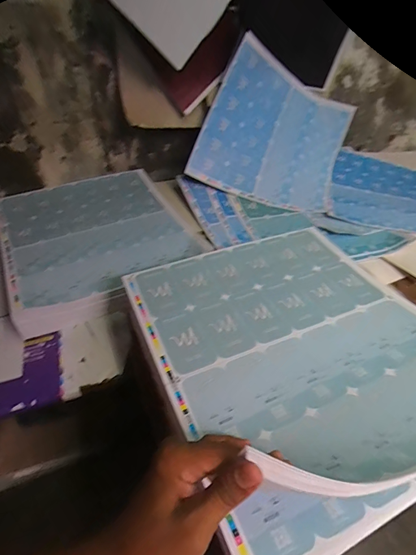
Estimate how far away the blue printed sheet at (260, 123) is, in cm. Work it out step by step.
Edge pixels: (253, 34), (194, 178)
Actual size ~ 41.3 cm
Size in pixels = sqrt((253 - 194)**2 + (178 - 34)**2) = 156 px
Focal length ~ 330 px
Distance from the camera = focal length * actual size / size in pixels = 330 * 41.3 / 156 = 87.4 cm
